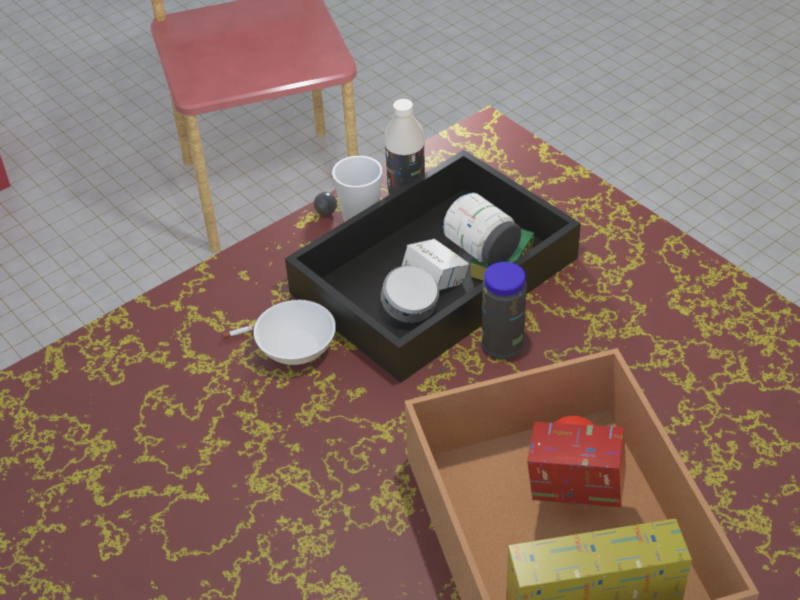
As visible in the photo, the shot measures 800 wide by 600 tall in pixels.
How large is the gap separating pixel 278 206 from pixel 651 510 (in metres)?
1.89

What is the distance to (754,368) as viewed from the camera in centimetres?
183.1

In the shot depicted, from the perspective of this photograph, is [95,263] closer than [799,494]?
No

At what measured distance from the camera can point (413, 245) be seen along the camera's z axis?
196.1 cm

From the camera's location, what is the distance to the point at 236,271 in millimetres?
2017

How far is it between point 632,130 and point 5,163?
1.75 metres

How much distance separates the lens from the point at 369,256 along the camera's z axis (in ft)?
6.65

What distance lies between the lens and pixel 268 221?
10.865 feet

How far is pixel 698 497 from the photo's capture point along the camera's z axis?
1.53 metres

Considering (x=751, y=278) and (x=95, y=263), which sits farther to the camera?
(x=95, y=263)

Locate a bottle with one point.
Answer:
(403, 147)

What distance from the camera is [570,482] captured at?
1576 mm

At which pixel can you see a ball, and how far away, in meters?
(325,203), 2.077 meters

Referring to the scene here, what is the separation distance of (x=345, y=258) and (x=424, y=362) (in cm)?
25.5

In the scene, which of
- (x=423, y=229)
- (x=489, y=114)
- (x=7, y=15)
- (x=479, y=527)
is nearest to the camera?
(x=479, y=527)

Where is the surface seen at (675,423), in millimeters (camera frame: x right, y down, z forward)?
(384, 172, 1764)

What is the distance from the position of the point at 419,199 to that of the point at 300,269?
0.884 ft

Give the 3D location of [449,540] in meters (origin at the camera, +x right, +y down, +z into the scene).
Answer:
(0.061, 0.297, 1.562)

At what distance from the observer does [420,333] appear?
70.96 inches
